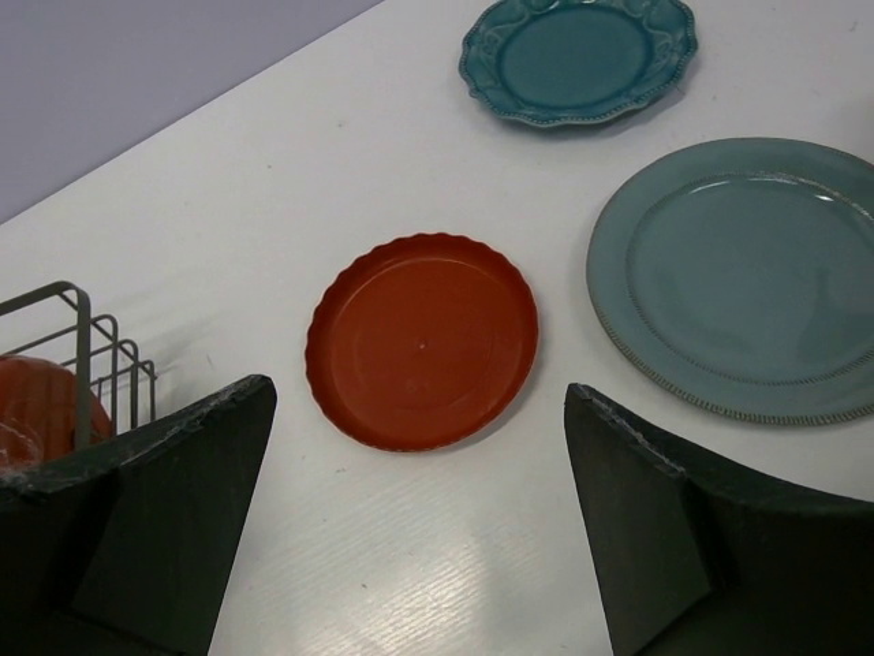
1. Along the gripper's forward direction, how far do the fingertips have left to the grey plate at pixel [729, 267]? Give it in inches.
7.6 in
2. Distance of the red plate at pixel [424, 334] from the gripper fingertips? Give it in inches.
10.1 in
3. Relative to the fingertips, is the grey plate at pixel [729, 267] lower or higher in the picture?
higher
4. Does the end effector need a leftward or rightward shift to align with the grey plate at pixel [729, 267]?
right
